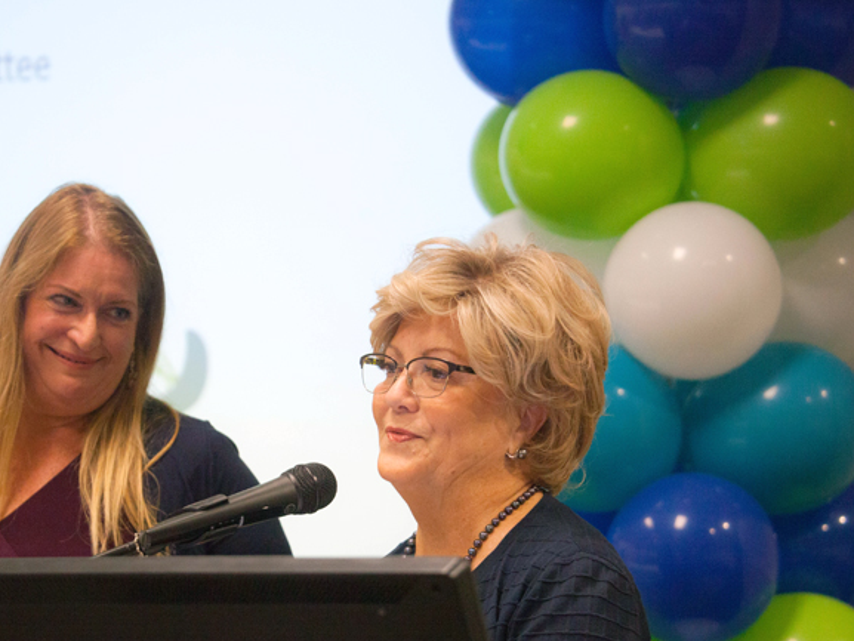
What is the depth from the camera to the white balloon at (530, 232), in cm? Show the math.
Edges: (489, 221), (607, 260)
Real span across the view ≈ 13.8 cm
Span in pixels = √((607 - 489)² + (260 - 221)²) = 124 px
Focal length ≈ 3070 px
Depth = focal length · real span / span in pixels = 3070 · 13.8 / 124 = 341.7 cm
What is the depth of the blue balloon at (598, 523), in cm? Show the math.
Edges: (576, 513), (617, 513)
Real span across the view ≈ 4.6 cm
Span in pixels = 617 - 576 = 41 px
Depth = focal length · real span / span in pixels = 3070 · 4.6 / 41 = 344.4 cm
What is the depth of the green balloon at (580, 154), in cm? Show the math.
Edges: (498, 154), (684, 154)
Real span across the view ≈ 20.1 cm
Span in pixels = 684 - 498 = 186 px
Depth = focal length · real span / span in pixels = 3070 · 20.1 / 186 = 331.8 cm
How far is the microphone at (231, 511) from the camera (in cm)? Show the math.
Edges: (128, 544), (337, 487)
Real span across the view ≈ 18.8 cm
Span in pixels = √((337 - 128)² + (544 - 487)²) = 217 px
Depth = focal length · real span / span in pixels = 3070 · 18.8 / 217 = 266.0 cm
